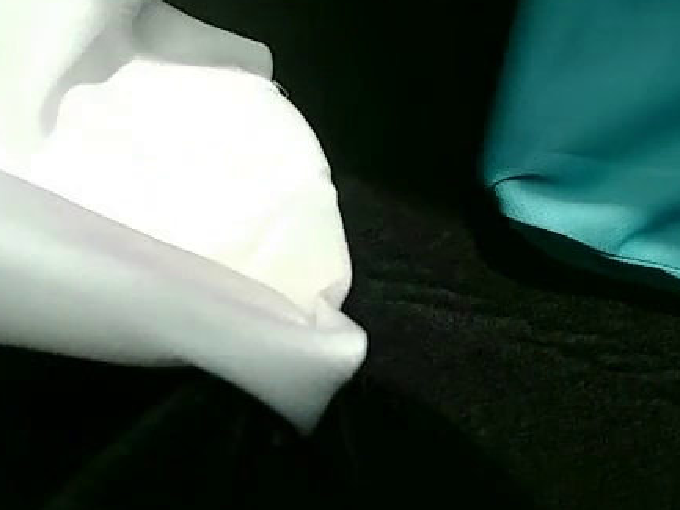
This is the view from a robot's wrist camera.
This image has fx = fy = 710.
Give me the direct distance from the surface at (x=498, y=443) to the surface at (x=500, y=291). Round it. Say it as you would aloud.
six centimetres
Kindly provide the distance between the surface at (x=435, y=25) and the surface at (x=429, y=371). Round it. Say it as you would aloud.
twelve centimetres
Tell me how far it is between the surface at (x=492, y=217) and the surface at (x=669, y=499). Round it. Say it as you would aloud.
thirteen centimetres
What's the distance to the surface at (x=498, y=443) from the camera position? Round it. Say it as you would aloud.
twenty-seven centimetres
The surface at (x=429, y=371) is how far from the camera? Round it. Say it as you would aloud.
twenty-six centimetres
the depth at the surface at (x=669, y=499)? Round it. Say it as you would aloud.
twenty-eight centimetres
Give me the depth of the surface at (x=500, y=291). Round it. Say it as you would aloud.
twenty-six centimetres
